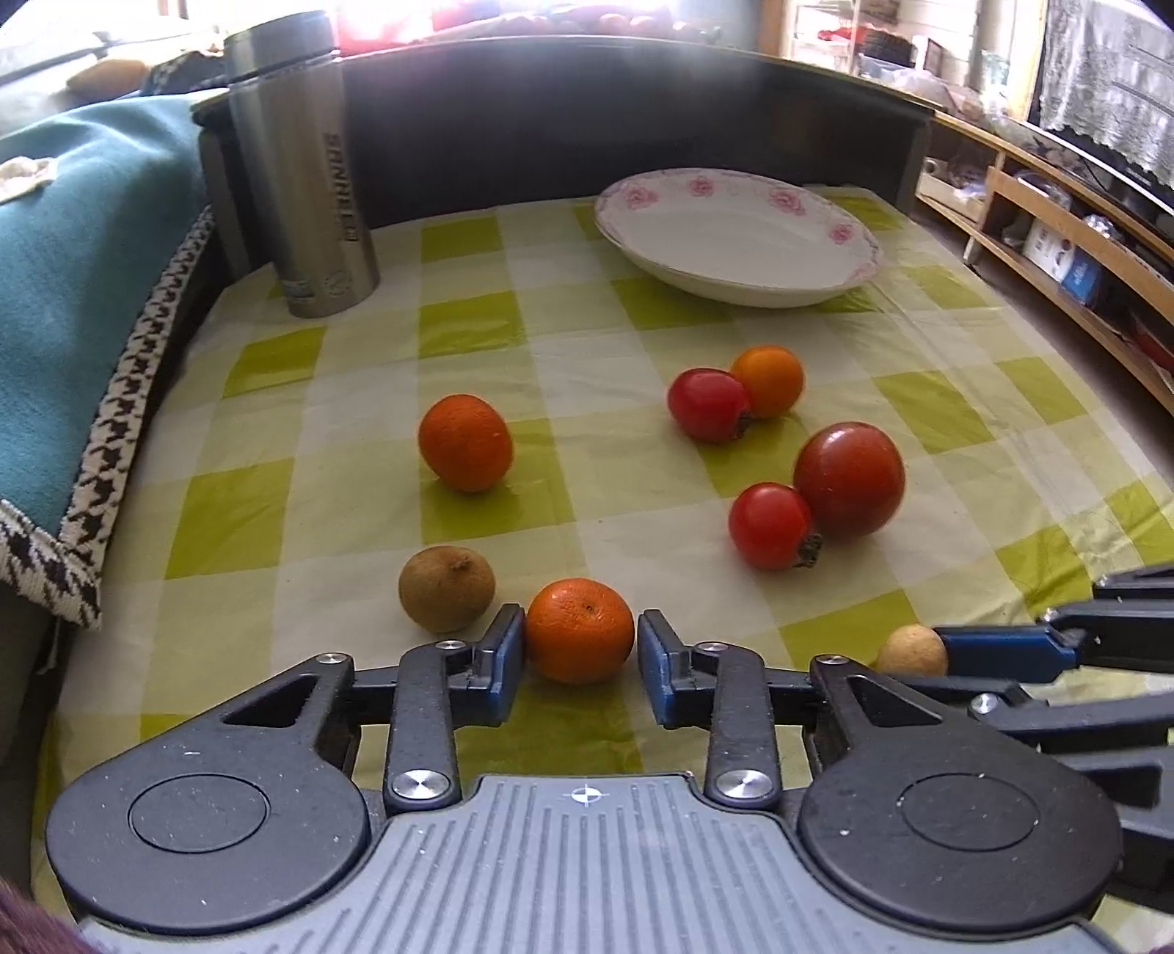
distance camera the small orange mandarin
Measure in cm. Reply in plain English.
13.5 cm, roughly.

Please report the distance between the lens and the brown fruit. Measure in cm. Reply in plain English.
That's 15.3 cm.

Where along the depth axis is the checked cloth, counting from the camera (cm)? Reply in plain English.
It's about 27.3 cm away.

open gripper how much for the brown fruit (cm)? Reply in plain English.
I'd estimate 2.9 cm.

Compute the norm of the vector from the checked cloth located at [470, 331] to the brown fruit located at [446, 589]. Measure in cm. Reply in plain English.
My estimate is 16.6 cm.

